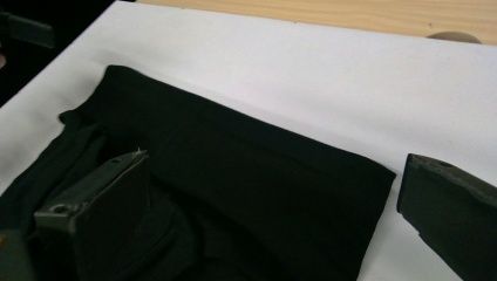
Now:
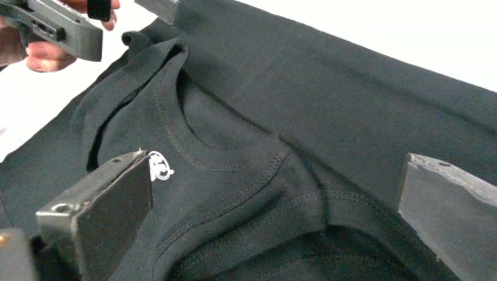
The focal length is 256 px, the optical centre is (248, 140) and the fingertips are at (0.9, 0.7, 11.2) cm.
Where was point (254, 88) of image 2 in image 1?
[165, 153]
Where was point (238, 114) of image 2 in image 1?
[154, 176]
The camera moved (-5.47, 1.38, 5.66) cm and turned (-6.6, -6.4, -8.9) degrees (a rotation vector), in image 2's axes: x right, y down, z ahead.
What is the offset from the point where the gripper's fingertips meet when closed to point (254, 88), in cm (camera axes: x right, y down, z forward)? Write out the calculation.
Match in image 1: (165, 153)
Lens distortion: small
Corrected for the turn = (165, 153) rotated by (6.6, 6.4, 8.9) degrees = (197, 113)
Parallax in x = 197 - 254 = -57 px
Pixels from centre = 197 - 248 = -51 px
Depth = (focal length * move right - pixels from centre * move ahead) / parallax = (256 * (-5.47) - (-51) * 5.66) / (-57) = (-1400.32 - (-288.66)) / (-57) = -1111.66 / (-57) = 19.5 cm
Right of the camera = (x - centre x) * depth / focal length = (254 - 248) * 19.5 / 256 = 0.5 cm
Down from the camera = (y - centre y) * depth / focal length = (88 - 140) * 19.5 / 256 = -4.0 cm
From the fingertips = (right, down, depth) - fingertips = (0.5, -4.0, 19.5) - (0.9, 0.7, 11.2) = (-0.4, -4.7, 8.3) cm
Between the fingers? no
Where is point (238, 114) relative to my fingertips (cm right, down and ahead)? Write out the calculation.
Match in image 1: (154, 176)
Lens distortion: small
Corrected for the turn = (154, 176) rotated by (6.6, 6.4, 8.9) degrees = (184, 133)
Parallax in x = 184 - 238 = -54 px
Pixels from centre = 184 - 248 = -64 px
Depth = (focal length * move right - pixels from centre * move ahead) / parallax = (256 * (-5.47) - (-64) * 5.66) / (-54) = (-1400.32 - (-362.24)) / (-54) = -1038.08 / (-54) = 19.2 cm
Right of the camera = (x - centre x) * depth / focal length = (238 - 248) * 19.2 / 256 = -0.8 cm
Down from the camera = (y - centre y) * depth / focal length = (114 - 140) * 19.2 / 256 = -1.9 cm
From the fingertips = (right, down, depth) - fingertips = (-0.8, -1.9, 19.2) - (0.9, 0.7, 11.2) = (-1.7, -2.6, 8.0) cm
Between the fingers? no
